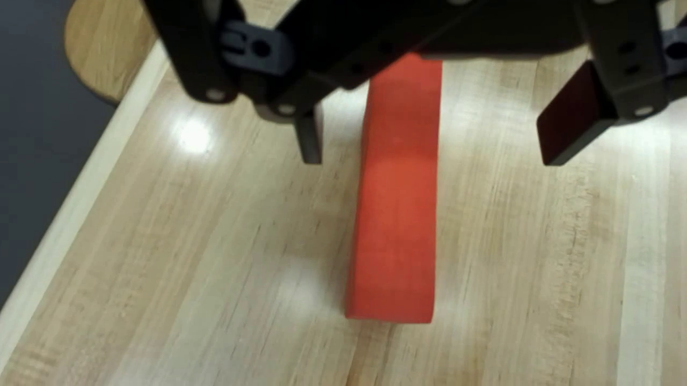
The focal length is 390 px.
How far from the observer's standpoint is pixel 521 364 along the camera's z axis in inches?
8.00

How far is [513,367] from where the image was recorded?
203 millimetres

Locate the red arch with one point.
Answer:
(400, 214)
